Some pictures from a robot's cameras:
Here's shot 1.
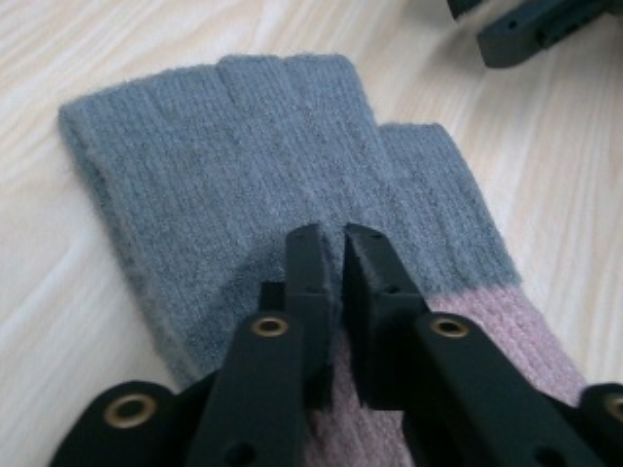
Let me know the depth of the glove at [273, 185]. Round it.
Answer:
Approximately 13 cm.
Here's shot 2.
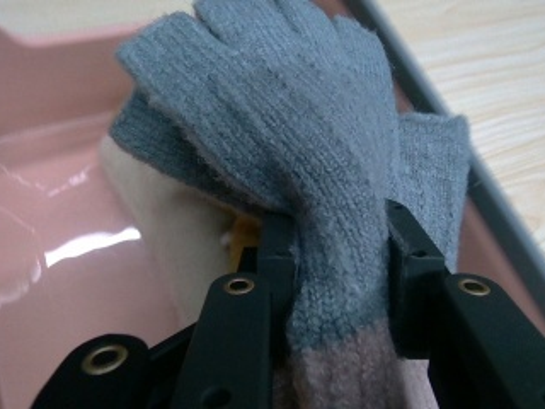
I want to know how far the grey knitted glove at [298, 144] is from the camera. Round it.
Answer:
Approximately 9 cm.
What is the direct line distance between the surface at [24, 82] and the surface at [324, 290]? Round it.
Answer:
Approximately 16 cm.
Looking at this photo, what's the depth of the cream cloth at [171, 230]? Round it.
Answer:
Approximately 19 cm.
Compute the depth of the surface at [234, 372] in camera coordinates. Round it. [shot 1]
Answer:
Approximately 6 cm.
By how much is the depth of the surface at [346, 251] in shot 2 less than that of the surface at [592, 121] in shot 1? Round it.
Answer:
11 cm.
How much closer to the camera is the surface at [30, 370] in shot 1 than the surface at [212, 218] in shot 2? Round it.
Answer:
9 cm.
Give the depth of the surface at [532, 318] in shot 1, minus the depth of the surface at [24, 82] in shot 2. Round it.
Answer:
-4 cm.
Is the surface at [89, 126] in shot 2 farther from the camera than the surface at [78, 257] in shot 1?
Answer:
Yes.
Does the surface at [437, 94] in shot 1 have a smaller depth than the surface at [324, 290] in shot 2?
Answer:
No.
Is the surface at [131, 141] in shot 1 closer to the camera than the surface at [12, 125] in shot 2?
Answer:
Yes.
